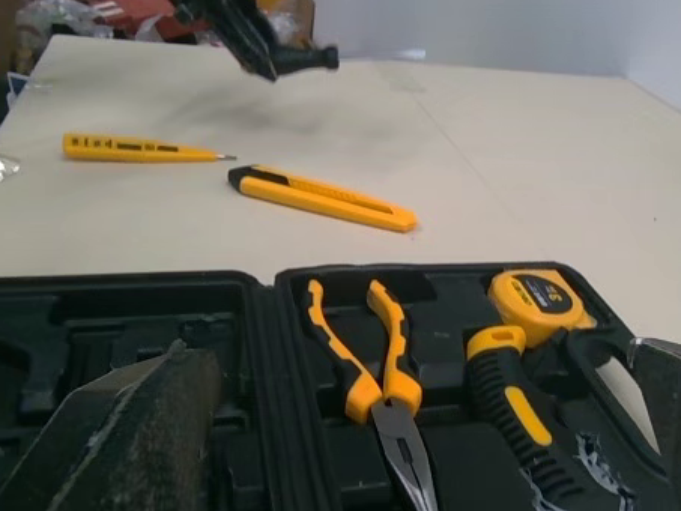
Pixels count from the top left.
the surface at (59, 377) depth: 25.9 cm
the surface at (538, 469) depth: 22.7 cm
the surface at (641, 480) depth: 22.6 cm
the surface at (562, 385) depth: 27.2 cm
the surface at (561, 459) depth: 23.0 cm
